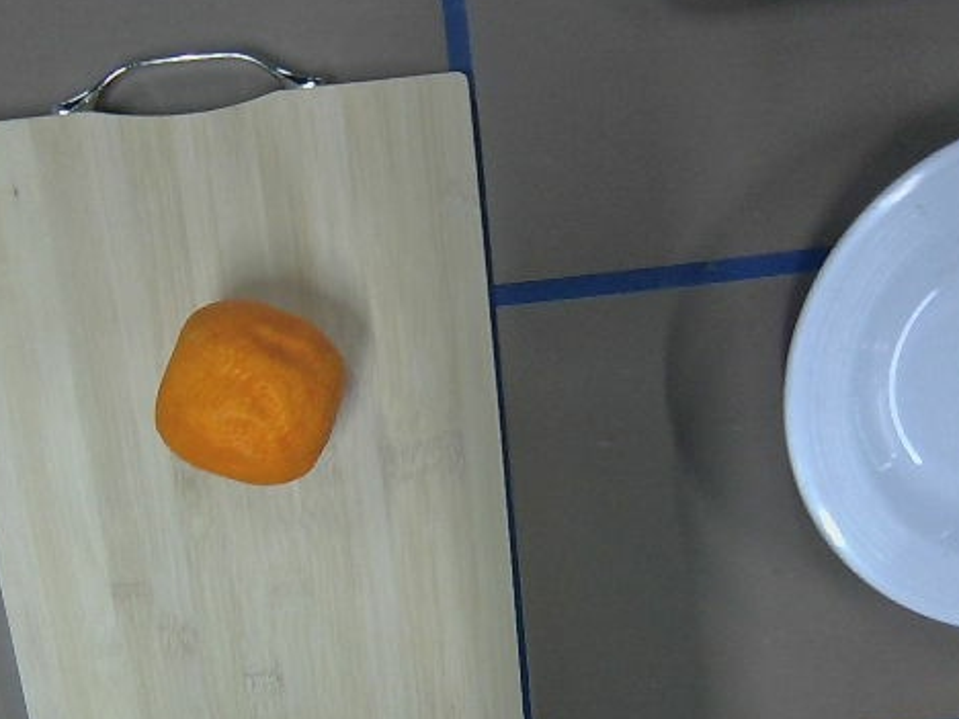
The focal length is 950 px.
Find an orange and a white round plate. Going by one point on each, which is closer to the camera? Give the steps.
Orange: at (251, 390), depth ≈ 36.6 cm
White round plate: at (921, 365), depth ≈ 41.9 cm
Comparison: 36.6 < 41.9
Answer: orange
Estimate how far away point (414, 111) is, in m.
0.401
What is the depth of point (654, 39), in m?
0.396
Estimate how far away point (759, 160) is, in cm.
40.8
